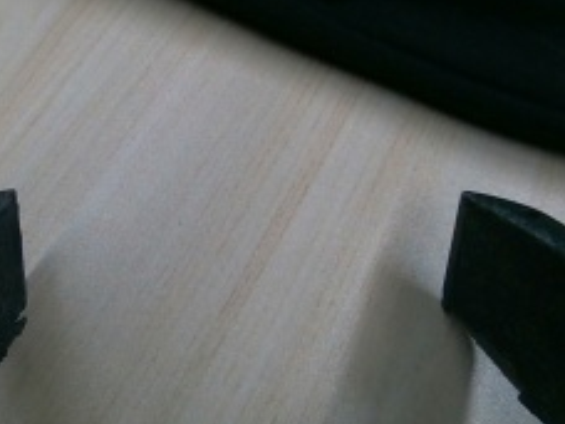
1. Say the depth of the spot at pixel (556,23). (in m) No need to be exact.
Around 0.13 m.
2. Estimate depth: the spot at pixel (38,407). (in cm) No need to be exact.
Close to 9 cm.
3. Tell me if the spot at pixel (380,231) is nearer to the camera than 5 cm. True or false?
False.
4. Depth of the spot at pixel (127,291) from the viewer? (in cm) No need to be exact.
The spot at pixel (127,291) sits about 10 cm away.
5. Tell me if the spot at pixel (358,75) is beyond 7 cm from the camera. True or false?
True.
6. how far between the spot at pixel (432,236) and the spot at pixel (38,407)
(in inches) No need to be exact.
About 3 in apart.
